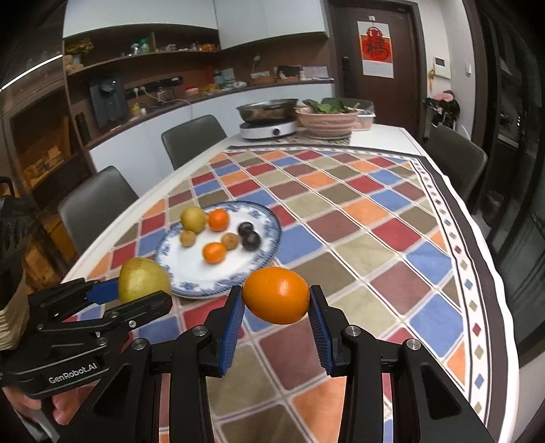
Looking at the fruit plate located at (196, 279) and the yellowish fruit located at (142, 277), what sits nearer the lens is the yellowish fruit.
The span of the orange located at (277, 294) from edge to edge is 36 millimetres.
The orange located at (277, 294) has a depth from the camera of 101 millimetres.
